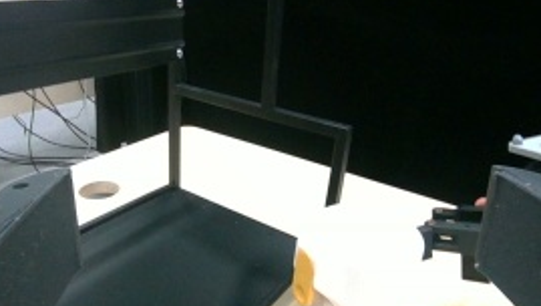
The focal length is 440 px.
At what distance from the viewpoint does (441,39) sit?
40.40 inches

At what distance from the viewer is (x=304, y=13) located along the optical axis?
1194mm

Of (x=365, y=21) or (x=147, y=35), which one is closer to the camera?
(x=147, y=35)

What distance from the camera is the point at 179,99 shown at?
464 millimetres

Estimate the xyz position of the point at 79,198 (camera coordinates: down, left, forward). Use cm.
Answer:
(5.4, 22.8, 50.6)

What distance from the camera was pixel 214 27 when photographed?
1342mm

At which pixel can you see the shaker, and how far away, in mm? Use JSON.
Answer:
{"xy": [350, 302], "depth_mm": 221}

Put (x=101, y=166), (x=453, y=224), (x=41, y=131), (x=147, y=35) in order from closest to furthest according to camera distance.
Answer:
(x=453, y=224) < (x=147, y=35) < (x=101, y=166) < (x=41, y=131)

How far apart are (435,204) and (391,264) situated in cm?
36.6

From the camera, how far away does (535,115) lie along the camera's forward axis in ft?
3.167

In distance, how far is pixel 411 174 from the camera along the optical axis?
1143 mm

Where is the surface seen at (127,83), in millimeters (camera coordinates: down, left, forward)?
(-244, 504, 1510)

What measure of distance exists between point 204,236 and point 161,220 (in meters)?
0.053

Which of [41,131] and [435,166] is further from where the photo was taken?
[41,131]

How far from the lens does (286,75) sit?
4.178 ft

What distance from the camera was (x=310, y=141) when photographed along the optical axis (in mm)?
1174

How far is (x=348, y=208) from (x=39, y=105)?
1724mm

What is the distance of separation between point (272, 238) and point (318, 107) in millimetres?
844
